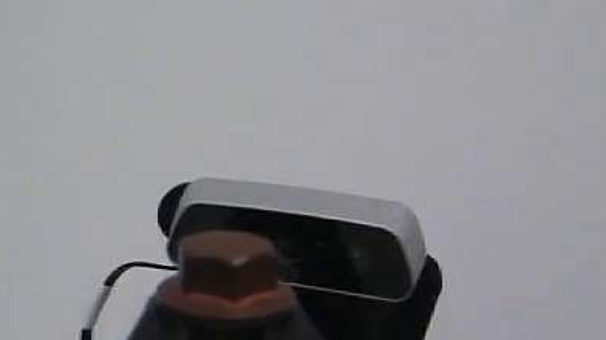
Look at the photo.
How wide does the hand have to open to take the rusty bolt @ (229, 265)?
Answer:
1.5 cm
